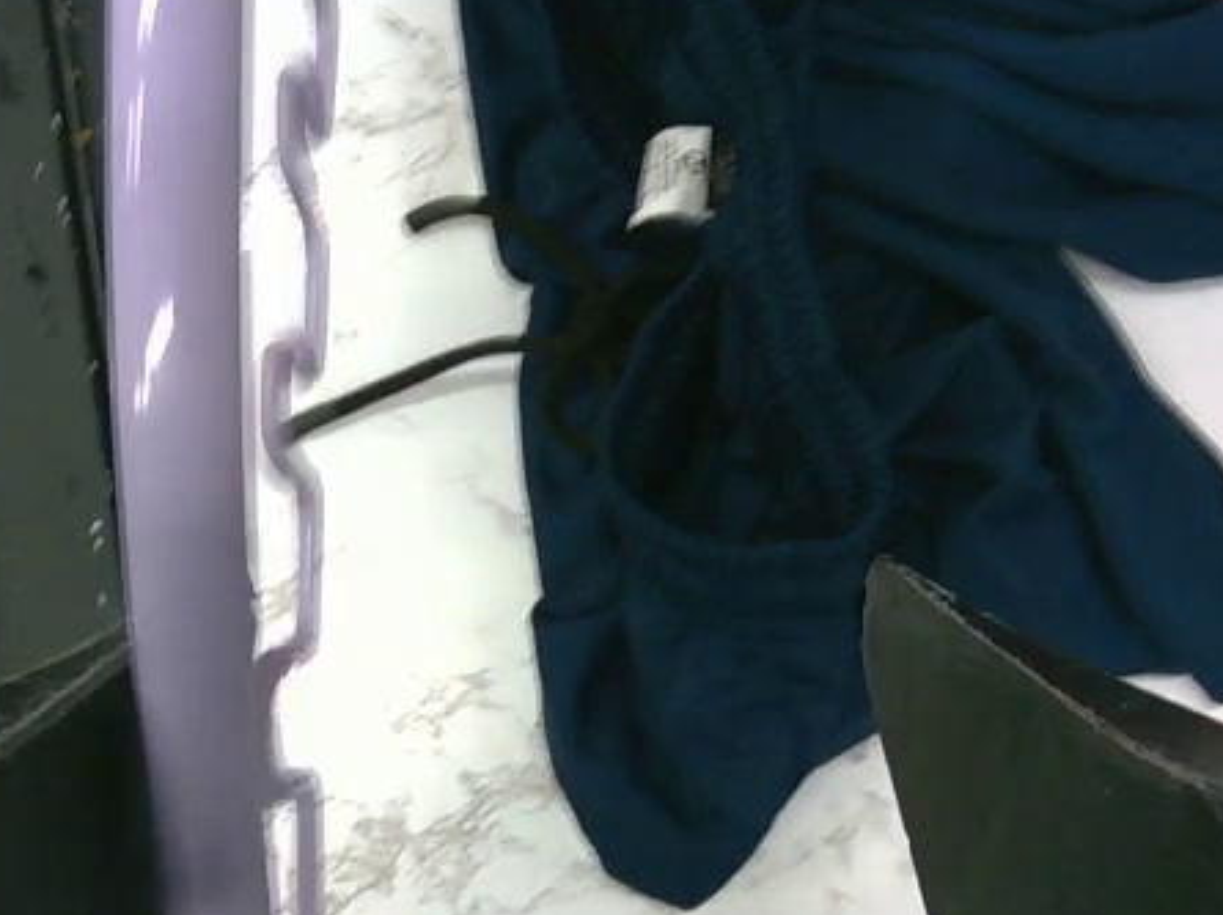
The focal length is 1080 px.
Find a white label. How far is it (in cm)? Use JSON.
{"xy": [677, 157], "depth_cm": 35.5}
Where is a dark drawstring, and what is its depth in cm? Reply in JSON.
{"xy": [592, 344], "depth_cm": 38.0}
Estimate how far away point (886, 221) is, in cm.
38.5
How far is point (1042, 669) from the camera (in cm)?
10.5
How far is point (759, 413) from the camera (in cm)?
34.3
